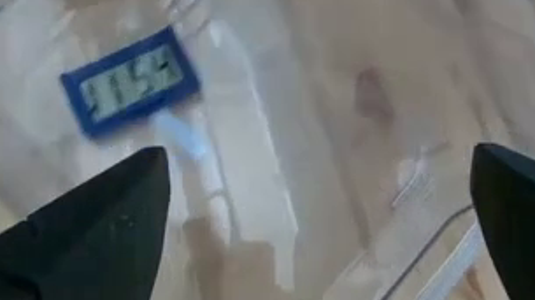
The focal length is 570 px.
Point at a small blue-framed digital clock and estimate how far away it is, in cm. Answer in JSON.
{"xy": [144, 78], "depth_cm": 28.3}
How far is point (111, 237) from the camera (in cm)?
7.6
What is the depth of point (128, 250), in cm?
8.3
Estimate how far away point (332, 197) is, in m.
0.285
